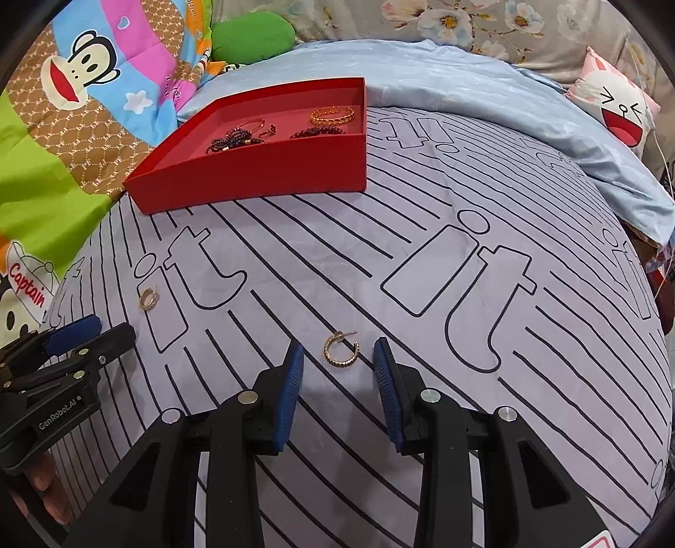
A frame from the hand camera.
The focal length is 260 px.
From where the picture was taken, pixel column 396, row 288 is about 14.5 cm away.
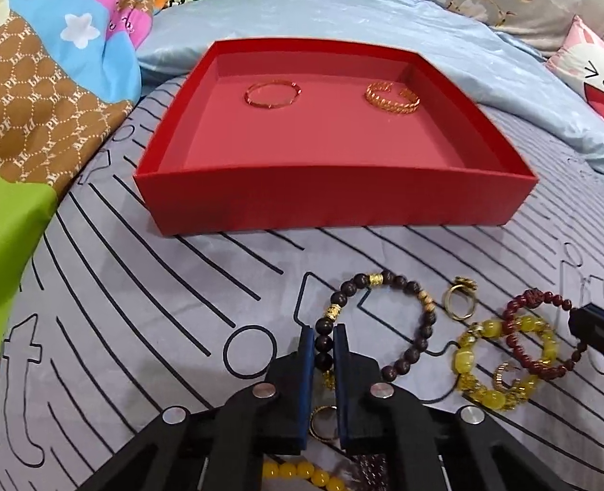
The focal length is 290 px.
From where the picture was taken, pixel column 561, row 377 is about 10.7 cm away.
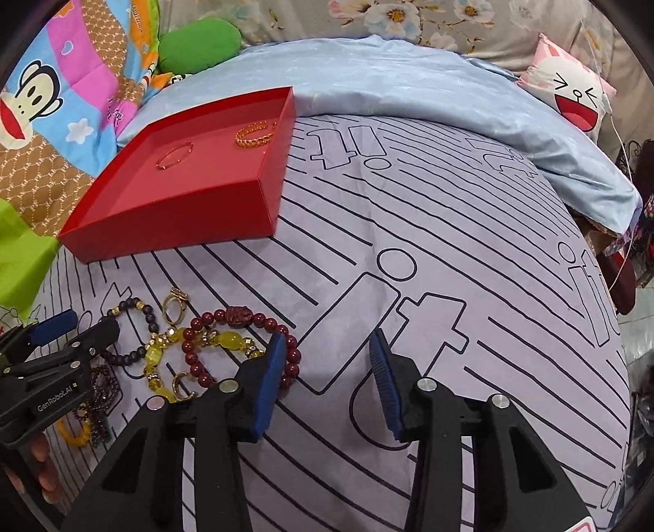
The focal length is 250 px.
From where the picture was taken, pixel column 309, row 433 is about 10.7 cm away.
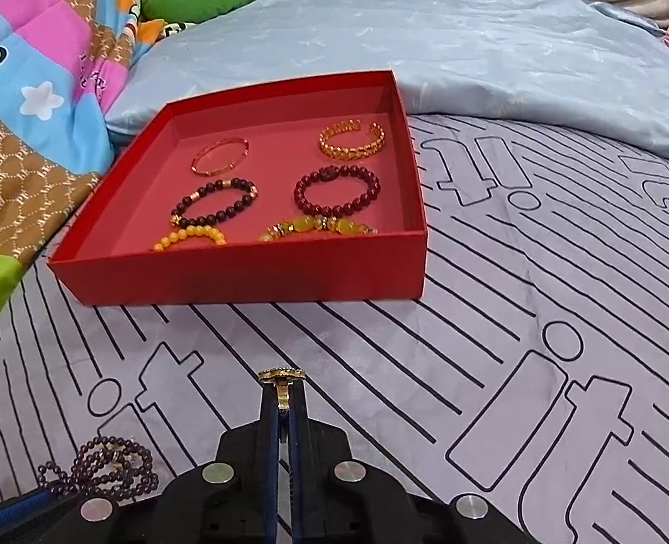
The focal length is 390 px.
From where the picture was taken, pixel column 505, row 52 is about 40.1 cm away.
